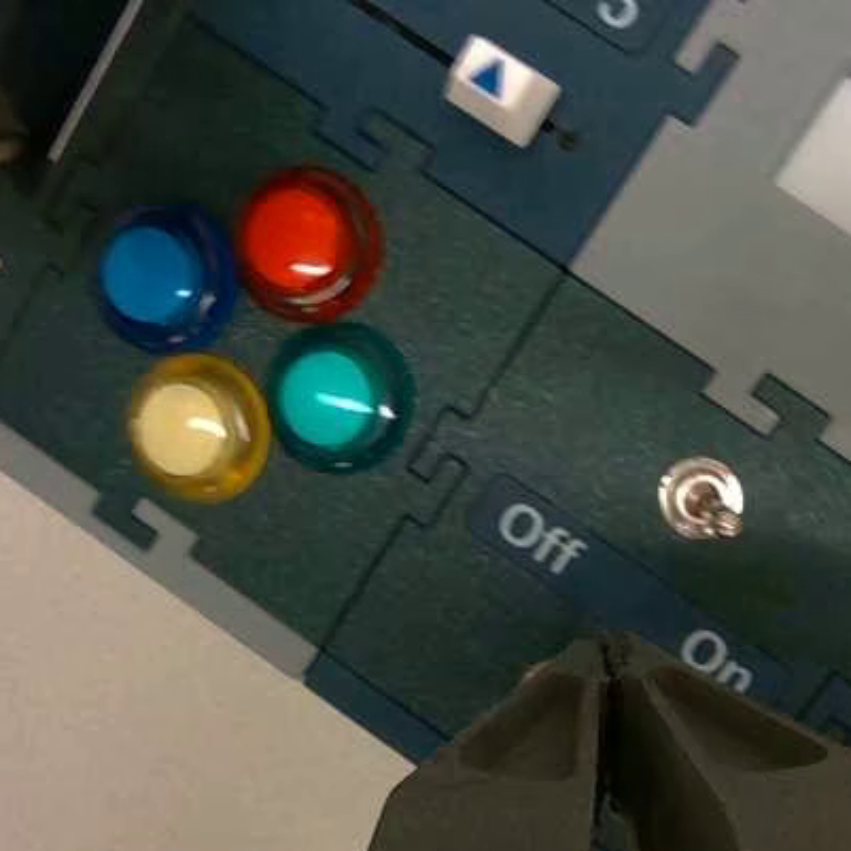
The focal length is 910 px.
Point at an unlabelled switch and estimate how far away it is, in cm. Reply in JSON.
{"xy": [701, 497], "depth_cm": 19.2}
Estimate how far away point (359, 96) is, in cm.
19.2
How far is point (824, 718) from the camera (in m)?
0.194
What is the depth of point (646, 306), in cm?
19.0
